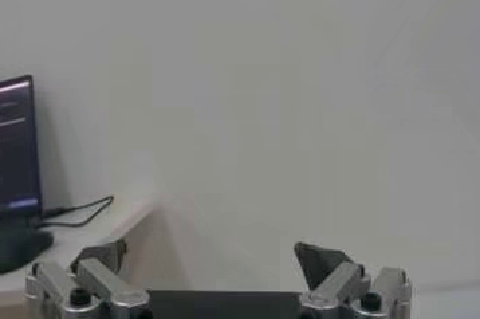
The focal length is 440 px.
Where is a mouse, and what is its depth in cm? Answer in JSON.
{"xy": [11, 249], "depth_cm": 48.8}
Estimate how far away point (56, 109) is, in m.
0.78
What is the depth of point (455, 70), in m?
0.63
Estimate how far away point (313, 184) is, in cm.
69.1
